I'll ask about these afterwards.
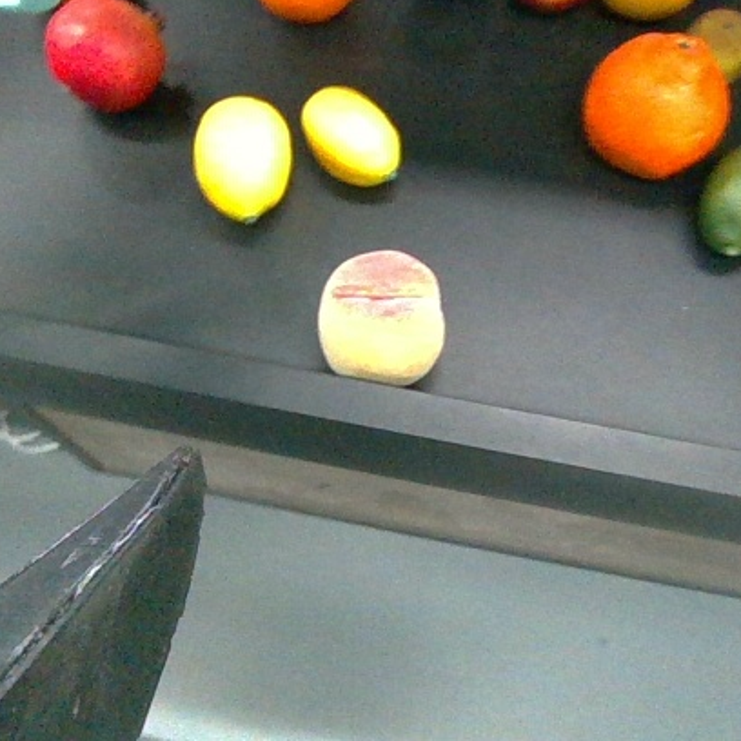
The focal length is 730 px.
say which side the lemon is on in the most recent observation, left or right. left
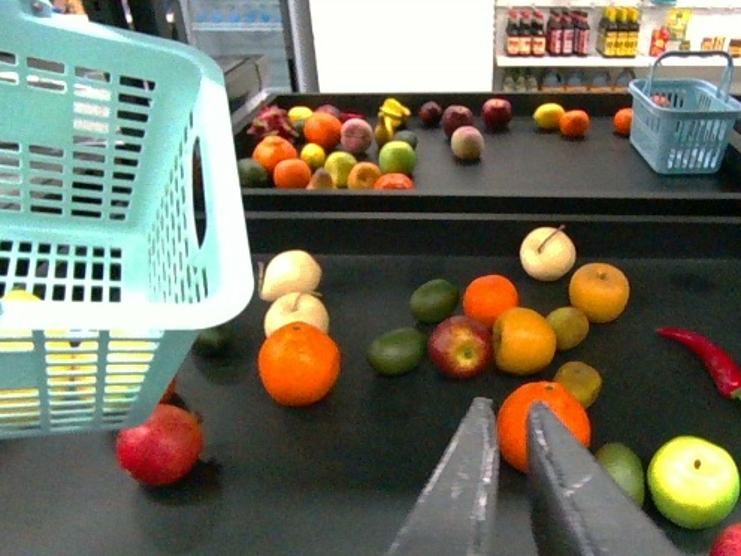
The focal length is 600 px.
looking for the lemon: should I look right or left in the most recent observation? right
